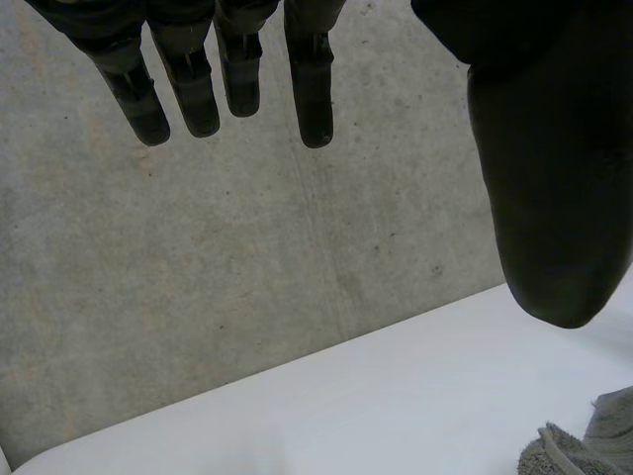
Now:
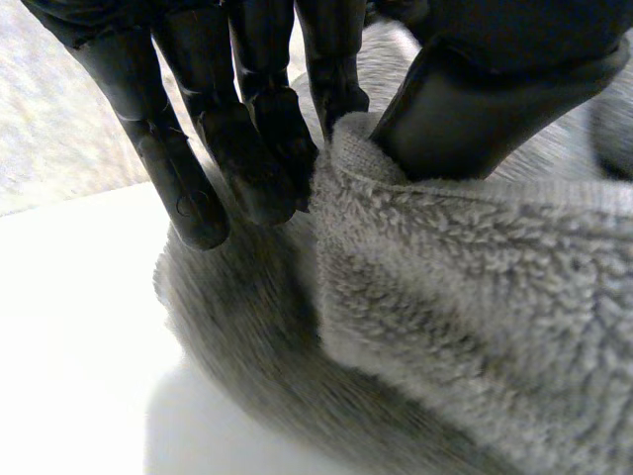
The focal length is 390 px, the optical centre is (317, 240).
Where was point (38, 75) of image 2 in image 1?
[283, 259]
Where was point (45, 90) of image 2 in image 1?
[287, 269]
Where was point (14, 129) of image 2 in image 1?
[263, 302]
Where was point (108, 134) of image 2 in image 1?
[329, 298]
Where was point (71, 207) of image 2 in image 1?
[314, 373]
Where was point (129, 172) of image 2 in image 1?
[342, 328]
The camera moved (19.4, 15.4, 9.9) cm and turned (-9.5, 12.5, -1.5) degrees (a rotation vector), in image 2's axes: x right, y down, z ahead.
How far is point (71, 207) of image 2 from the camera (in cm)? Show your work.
In image 1: (314, 373)
Lens distortion: small
Corrected for the turn = (314, 373) rotated by (9.5, -12.5, 1.5) degrees = (227, 305)
Disparity in x = 227 - 71 = 156 px
Pixels from centre = 227 - 317 = -90 px
Depth = (focal length · move right - pixels from centre · move ahead) / disparity = (390 · 19.4 - (-90) · 9.9) / 156 = (7566 - (-891)) / 156 = 8457 / 156 = 54.2 cm
